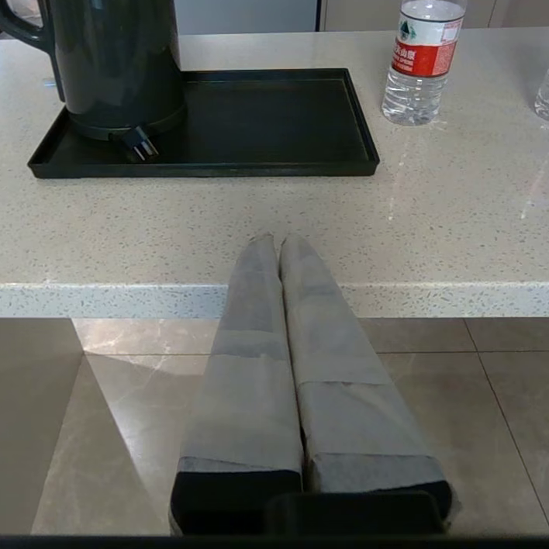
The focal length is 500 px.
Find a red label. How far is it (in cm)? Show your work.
Location: (420, 60)
Endpoints: (393, 58), (451, 60)
Size in pixels = sqrt((451 - 393)^2 + (60 - 58)^2) = 58 px
True size ≈ 5.9 cm
Depth = focal length * true size / size in pixels = 500 * 5.9 / 58 = 50.9 cm
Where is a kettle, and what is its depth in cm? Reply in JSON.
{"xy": [107, 34], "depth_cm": 48.7}
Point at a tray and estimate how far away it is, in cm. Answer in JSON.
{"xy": [276, 123], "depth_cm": 58.1}
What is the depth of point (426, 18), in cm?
49.3
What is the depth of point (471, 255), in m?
0.411
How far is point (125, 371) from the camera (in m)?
1.374
